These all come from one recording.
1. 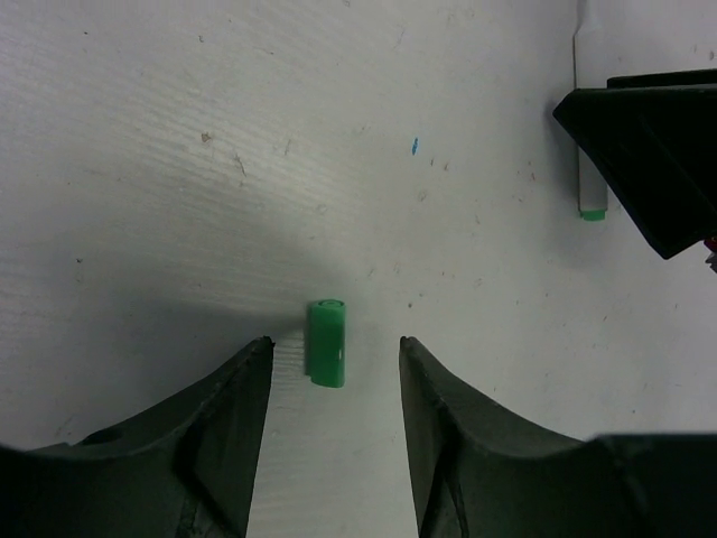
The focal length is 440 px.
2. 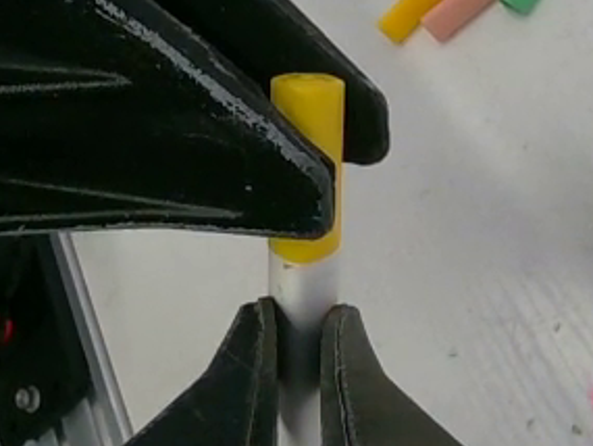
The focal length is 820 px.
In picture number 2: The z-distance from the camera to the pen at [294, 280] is 5.4 inches.
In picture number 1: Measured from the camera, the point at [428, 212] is 7.0 inches away.
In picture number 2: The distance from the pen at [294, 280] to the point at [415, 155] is 7.6 inches.
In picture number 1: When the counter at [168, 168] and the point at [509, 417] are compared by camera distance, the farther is the counter at [168, 168].
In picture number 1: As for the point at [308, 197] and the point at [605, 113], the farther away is the point at [605, 113].
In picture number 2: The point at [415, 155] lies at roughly 12.6 inches from the camera.
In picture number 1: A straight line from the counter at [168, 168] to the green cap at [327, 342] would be 3.0 inches long.
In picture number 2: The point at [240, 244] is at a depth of 14.6 inches.
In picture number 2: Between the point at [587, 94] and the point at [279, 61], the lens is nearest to the point at [279, 61].
